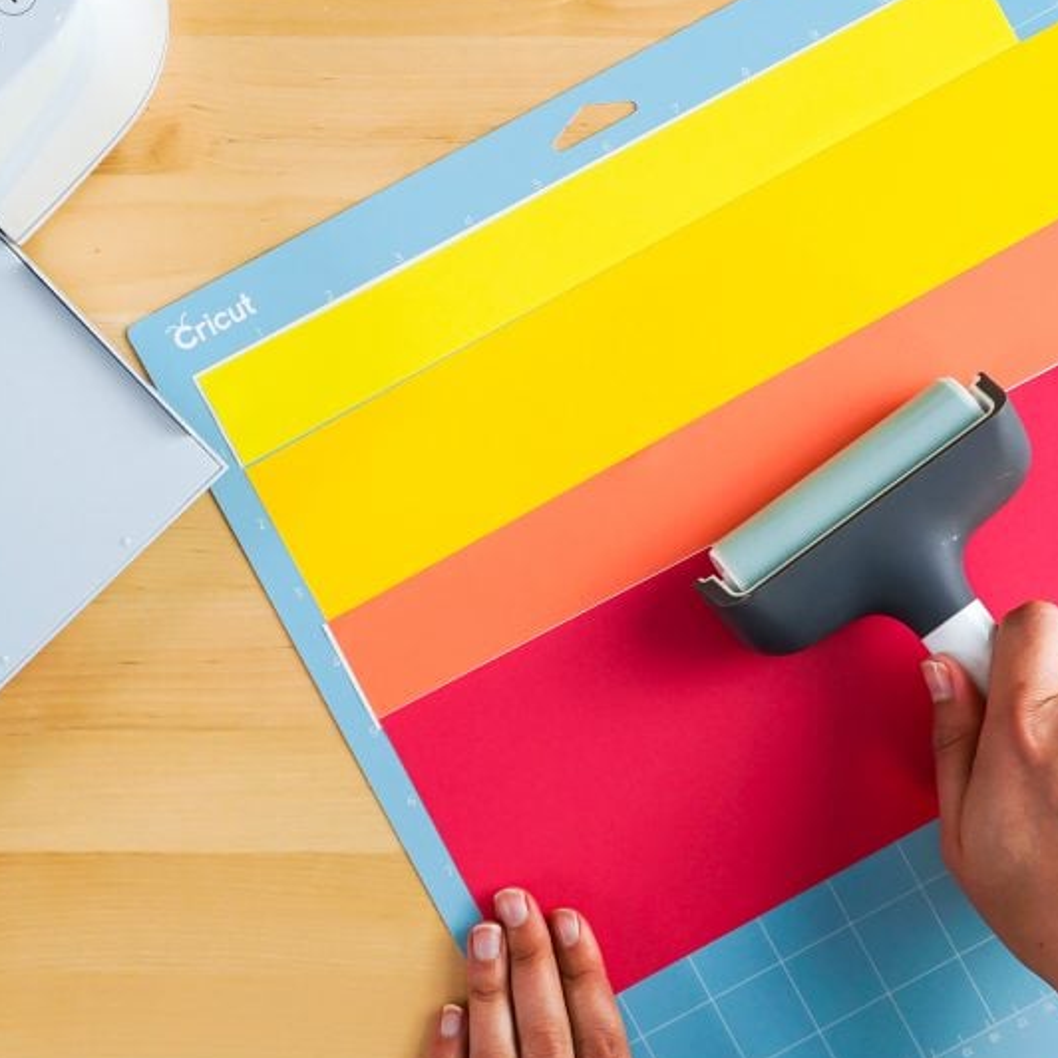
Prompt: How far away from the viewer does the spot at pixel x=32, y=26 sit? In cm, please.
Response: Its depth is about 55.7 centimetres.

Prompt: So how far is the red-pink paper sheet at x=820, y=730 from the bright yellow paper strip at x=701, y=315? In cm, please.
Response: approx 14.2 centimetres

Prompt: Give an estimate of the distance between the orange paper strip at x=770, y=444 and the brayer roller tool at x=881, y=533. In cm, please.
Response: About 5.8 centimetres apart.

